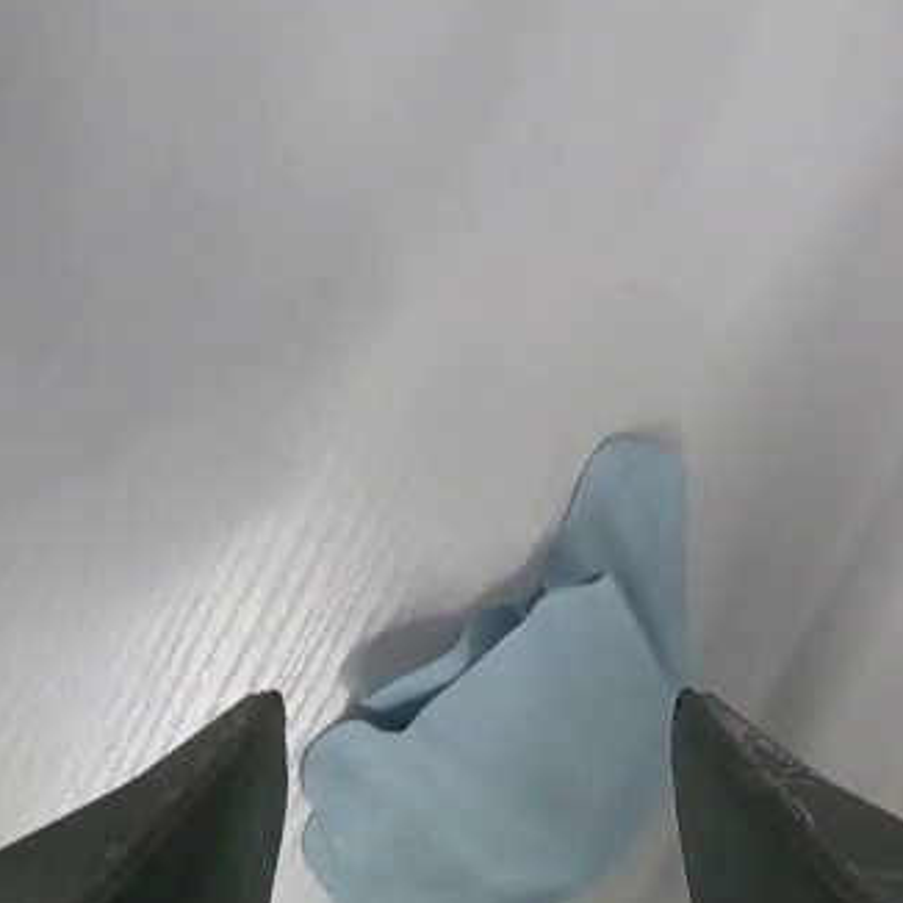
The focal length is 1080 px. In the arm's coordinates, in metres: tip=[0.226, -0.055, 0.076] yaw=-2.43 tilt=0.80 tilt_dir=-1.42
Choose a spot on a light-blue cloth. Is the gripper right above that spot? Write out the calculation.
Light-blue cloth: pixel (477, 793)
Spot straight below the gripper: (299, 614)
Gap right in the picture ≈ 0.037 m
Gap up in the picture ≈ -0.043 m
Picture right, in the arm's axes = (cos(yaw), sin(yaw)) = (cos(-2.43), sin(-2.43)) = (-0.757, -0.653)
Picture up, in the arm's axes = (-sin(yaw), cos(yaw)) = (0.653, -0.757)
Move = gap right × picture right + gap up × picture up = 0.037 × (-0.757, -0.653) + (-0.043) × (0.653, -0.757) = (-0.056, 0.008) m
Goal = tip + move = (0.226, -0.055) + (-0.056, 0.008) = (0.170, -0.047) m
Length of the move = √((-0.056)² + 0.008²) = 0.057 m
Lined up (within 0.02 m)? 0.057 ≥ 0.02, so no
